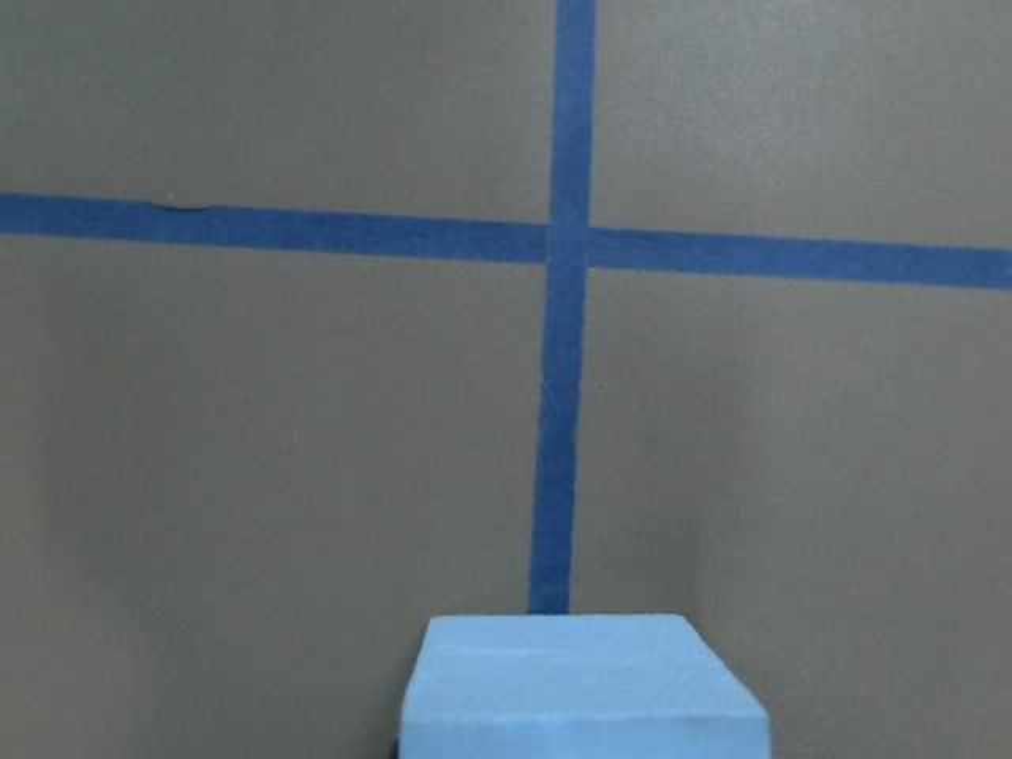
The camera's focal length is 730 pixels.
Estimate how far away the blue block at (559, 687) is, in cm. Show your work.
Actual size ≈ 5.9 cm
Endpoints: (408, 687), (743, 687)
Apparent size = 743 - 408 = 335 px
Depth = focal length * actual size / apparent size = 730 * 5.9 / 335 = 12.9 cm
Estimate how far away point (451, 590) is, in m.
0.174
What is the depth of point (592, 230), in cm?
17.8
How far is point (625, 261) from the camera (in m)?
0.178
